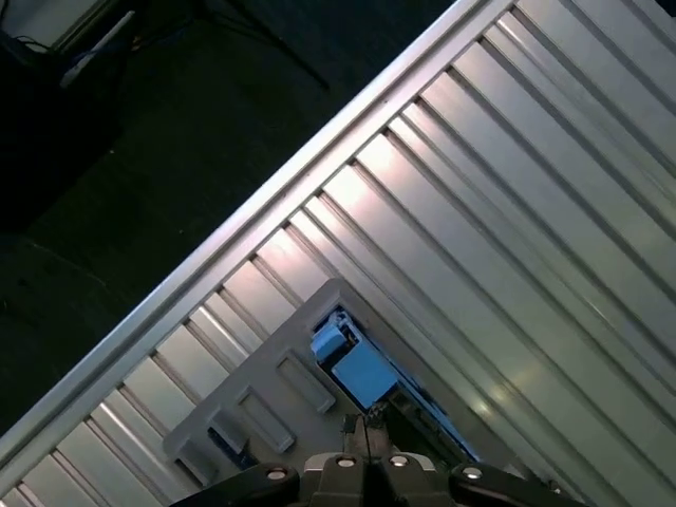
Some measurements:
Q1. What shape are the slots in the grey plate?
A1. Long rectangles with rounded corners

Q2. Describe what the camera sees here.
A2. A ridged silver metal surface runs diagonally across the view, with a dark floor beyond its edge. A grey plate with slots lies on the metal, and a blue and black object sits in it. Dark parts of what looks like a gripper show along the bottom edge.

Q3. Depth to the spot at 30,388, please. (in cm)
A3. 115.8cm.

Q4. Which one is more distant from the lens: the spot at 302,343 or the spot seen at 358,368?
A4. The spot at 302,343.

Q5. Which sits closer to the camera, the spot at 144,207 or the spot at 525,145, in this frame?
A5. The spot at 525,145.

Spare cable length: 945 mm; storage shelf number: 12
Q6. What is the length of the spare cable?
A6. The spare cable is 945 mm long.

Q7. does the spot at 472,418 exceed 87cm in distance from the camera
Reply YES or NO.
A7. NO.

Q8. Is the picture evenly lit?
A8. No, the metal surface has bright glare on it while the upper left is very dark.

